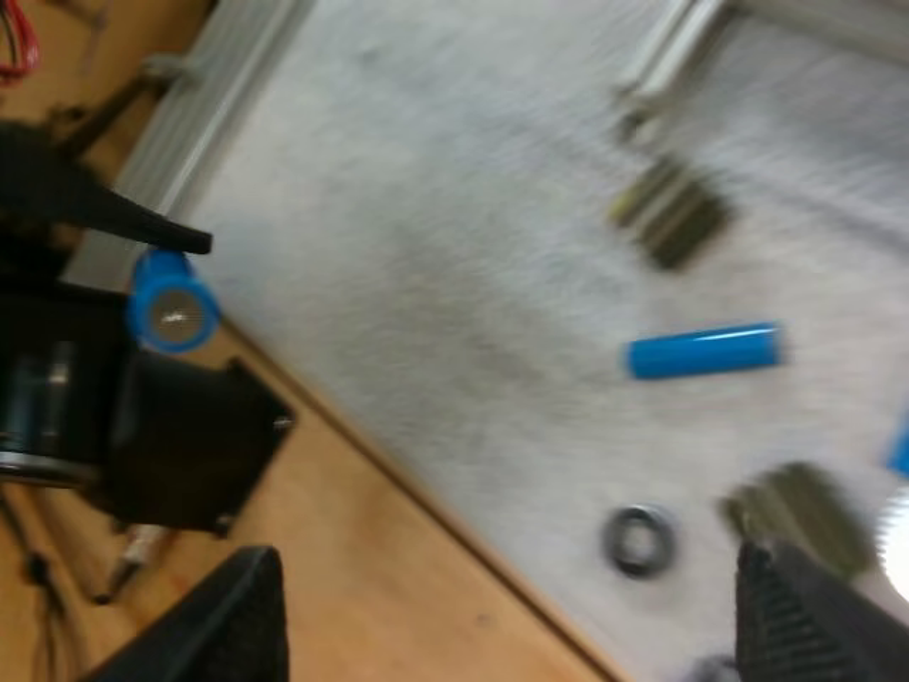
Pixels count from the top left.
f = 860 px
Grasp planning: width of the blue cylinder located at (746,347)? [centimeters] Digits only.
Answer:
1.8
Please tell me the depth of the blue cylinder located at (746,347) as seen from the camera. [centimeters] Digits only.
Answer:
36.2
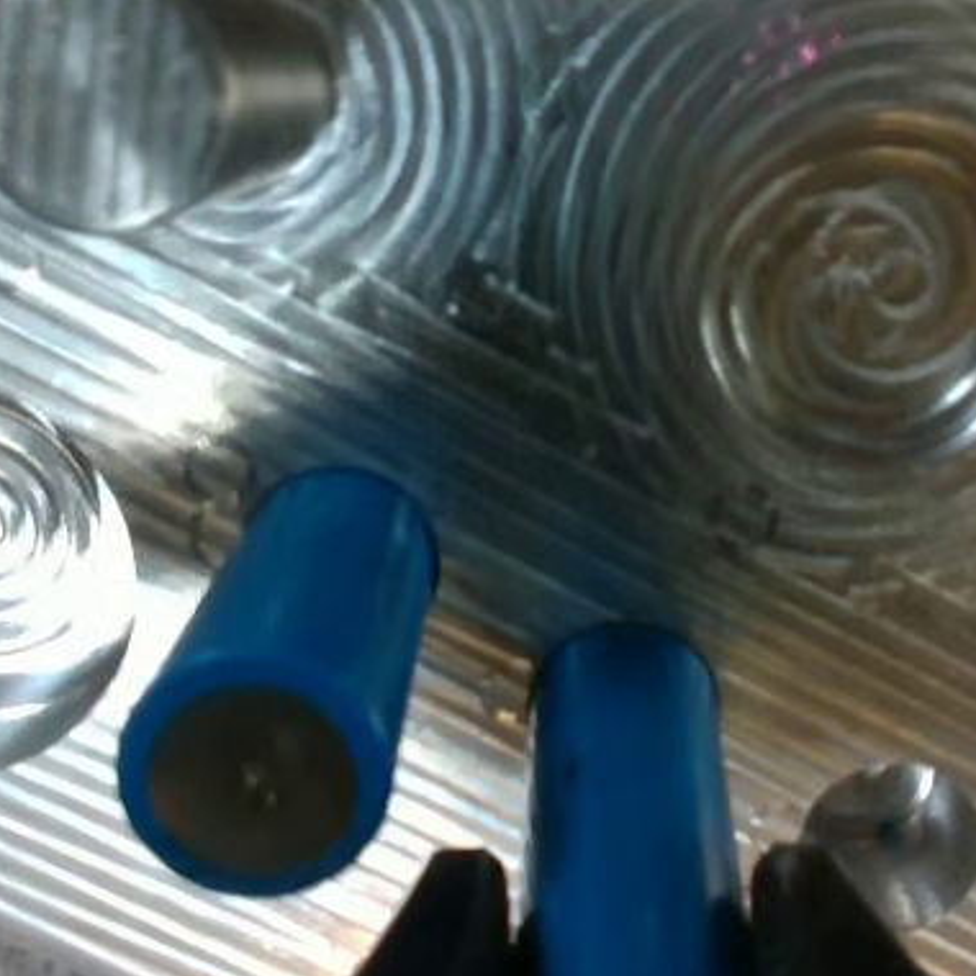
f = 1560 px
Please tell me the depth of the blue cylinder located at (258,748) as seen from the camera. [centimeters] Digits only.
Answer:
10.3
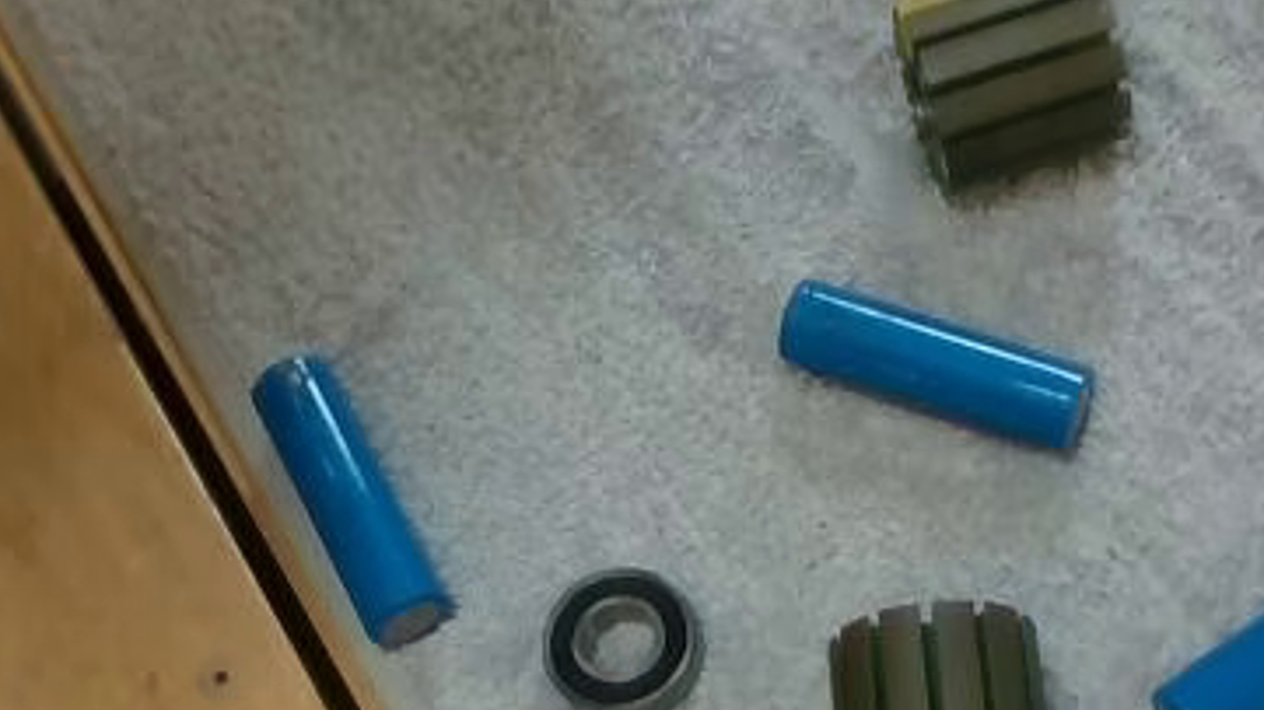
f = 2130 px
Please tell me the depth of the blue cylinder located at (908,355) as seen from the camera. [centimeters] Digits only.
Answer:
43.6
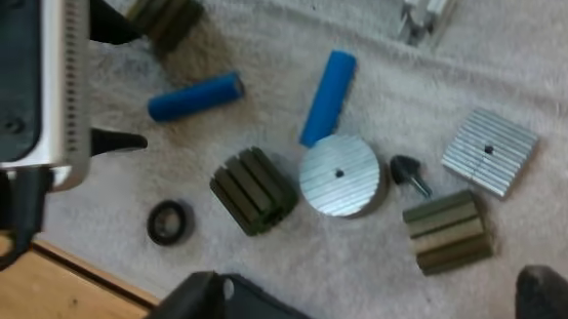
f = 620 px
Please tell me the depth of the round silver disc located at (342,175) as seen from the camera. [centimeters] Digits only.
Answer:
37.1
